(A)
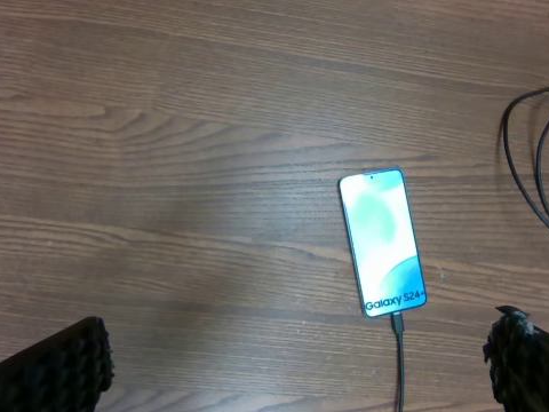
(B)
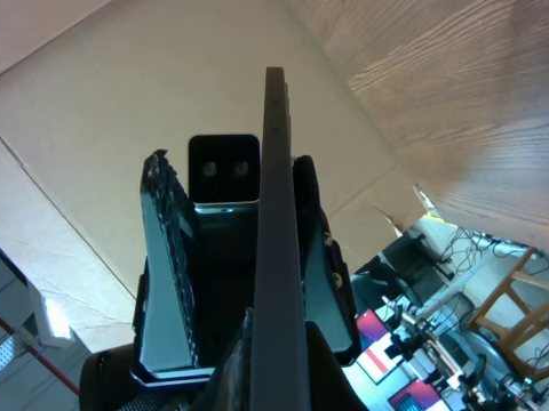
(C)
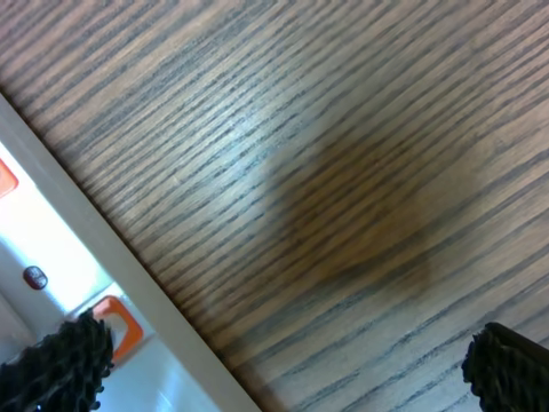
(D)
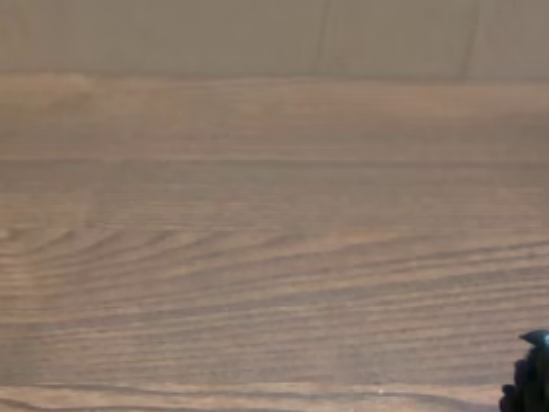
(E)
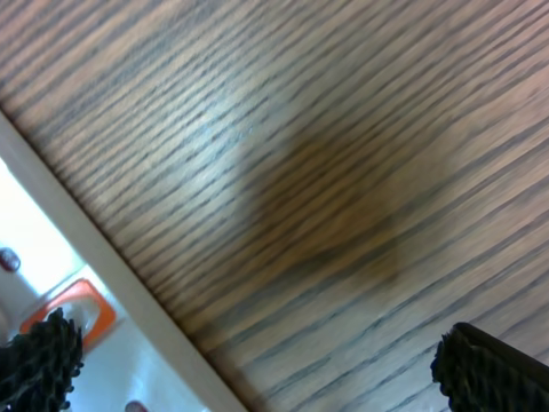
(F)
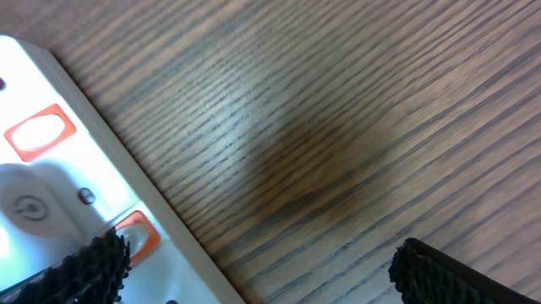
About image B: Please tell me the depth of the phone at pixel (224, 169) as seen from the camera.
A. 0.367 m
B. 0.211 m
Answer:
B
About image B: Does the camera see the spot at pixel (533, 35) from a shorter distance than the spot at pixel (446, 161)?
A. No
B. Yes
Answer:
B
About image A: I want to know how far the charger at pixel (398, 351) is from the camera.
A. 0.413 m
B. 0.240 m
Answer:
A
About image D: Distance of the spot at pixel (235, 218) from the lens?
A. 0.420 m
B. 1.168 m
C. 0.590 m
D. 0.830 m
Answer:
A
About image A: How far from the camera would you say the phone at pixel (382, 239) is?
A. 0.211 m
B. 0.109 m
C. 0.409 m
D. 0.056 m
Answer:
C
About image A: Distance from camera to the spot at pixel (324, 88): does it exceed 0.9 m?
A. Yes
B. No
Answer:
B
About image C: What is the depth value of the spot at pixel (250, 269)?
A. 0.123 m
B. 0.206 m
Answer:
A
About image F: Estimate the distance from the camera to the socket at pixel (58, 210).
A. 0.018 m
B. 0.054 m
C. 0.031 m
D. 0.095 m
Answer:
D
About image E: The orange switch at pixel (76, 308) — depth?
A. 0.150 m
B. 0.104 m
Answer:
B
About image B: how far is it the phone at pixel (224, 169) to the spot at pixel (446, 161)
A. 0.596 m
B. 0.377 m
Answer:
A
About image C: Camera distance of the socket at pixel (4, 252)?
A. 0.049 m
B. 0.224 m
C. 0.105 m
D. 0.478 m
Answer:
C
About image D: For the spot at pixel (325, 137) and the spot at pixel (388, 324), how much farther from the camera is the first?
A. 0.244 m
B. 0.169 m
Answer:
B
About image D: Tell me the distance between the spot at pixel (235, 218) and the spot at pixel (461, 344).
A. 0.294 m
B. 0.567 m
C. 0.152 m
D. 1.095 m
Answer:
C
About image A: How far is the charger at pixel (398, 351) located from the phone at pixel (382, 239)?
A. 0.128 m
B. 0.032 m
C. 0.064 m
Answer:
A
